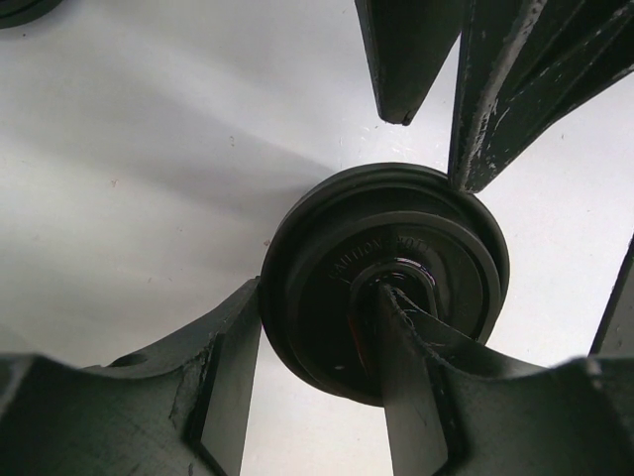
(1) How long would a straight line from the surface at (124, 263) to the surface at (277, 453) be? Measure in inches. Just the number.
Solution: 5.7
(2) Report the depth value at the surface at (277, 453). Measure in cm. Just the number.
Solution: 23.6
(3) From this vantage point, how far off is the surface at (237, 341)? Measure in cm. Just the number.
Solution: 10.5
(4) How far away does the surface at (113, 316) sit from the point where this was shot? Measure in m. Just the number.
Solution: 0.209
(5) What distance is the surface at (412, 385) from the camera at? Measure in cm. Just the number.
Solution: 8.5
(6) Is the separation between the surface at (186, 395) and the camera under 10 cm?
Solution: yes
